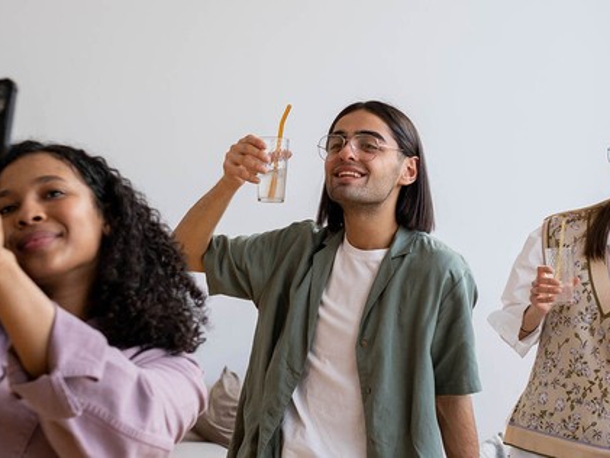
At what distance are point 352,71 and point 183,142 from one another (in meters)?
0.69

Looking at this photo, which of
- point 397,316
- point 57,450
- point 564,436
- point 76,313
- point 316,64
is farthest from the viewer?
point 316,64

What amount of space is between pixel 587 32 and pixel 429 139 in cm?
74

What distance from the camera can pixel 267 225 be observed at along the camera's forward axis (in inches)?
141

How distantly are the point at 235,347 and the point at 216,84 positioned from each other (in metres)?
0.97

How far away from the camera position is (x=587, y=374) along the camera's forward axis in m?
2.41

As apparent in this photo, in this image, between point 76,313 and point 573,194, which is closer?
point 76,313

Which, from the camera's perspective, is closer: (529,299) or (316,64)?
(529,299)

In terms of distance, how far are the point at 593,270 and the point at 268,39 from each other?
160 cm

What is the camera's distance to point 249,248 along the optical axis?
216 cm

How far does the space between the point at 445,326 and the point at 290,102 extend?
68.2 inches

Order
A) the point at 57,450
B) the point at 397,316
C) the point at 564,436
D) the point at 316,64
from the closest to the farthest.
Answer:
1. the point at 57,450
2. the point at 397,316
3. the point at 564,436
4. the point at 316,64

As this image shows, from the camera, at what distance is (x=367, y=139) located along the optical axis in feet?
6.96

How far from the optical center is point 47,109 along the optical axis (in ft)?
11.4

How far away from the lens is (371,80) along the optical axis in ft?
12.0

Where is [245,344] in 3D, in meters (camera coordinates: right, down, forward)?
(-0.22, 0.43, 3.63)

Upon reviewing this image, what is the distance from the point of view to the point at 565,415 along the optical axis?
2434 millimetres

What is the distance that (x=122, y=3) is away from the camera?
348 cm

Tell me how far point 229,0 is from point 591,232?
5.46ft

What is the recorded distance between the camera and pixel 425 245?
2.08m

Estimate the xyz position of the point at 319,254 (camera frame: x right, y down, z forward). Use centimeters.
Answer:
(3, 5, 212)

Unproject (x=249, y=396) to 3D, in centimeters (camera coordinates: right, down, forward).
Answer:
(-12, 36, 208)

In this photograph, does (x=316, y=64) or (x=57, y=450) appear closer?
(x=57, y=450)
